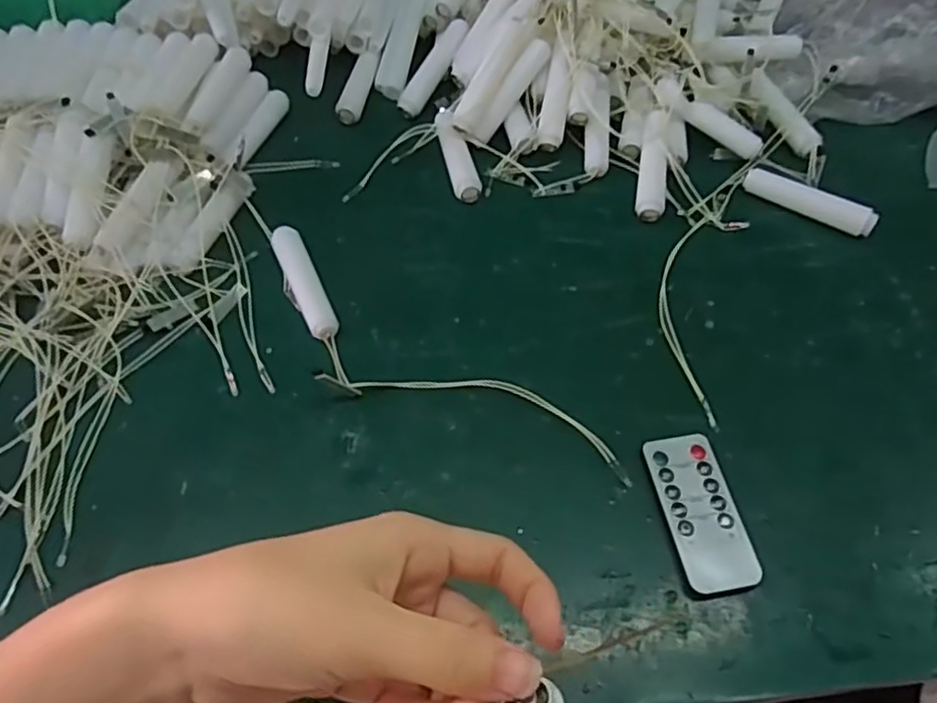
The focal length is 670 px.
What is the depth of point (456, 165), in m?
0.48
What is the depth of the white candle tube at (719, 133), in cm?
49.8
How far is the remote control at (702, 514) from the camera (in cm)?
35.6
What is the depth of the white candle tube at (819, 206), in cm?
47.4
